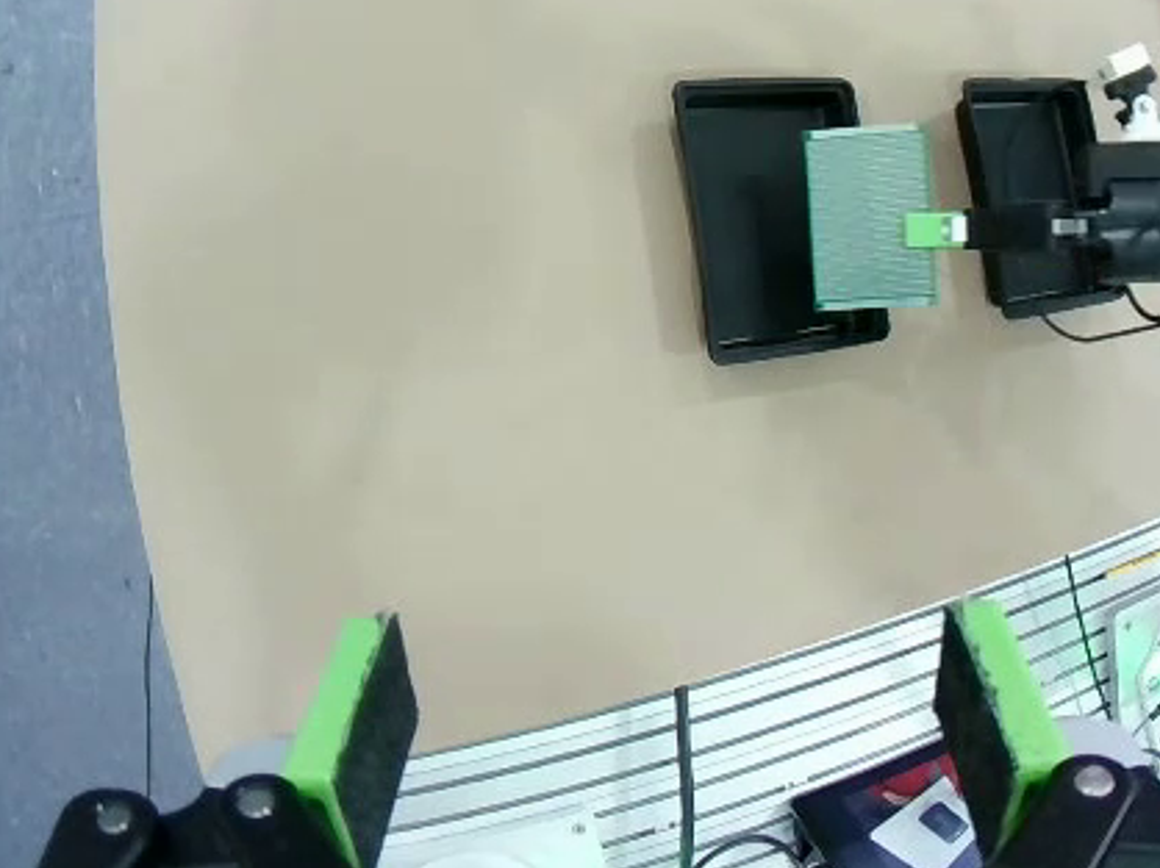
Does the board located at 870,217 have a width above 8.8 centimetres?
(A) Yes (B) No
(B)
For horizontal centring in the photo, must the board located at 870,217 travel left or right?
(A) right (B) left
(B)
